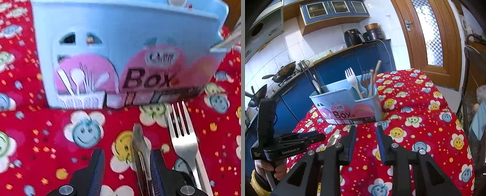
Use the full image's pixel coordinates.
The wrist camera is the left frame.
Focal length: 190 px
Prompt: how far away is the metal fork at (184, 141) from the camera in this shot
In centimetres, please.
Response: Depth: 17.0 cm.

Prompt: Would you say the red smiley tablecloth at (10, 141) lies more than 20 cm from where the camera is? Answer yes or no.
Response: No.

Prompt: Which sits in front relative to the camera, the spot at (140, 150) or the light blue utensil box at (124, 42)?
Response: The light blue utensil box at (124, 42) is in front.

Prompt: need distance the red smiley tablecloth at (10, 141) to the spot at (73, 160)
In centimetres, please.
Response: Somewhere around 6.1 cm.

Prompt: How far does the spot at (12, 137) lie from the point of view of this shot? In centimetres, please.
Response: Somewhere near 14.9 cm.

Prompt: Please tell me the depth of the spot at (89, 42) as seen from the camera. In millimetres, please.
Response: I'd say 131 mm.

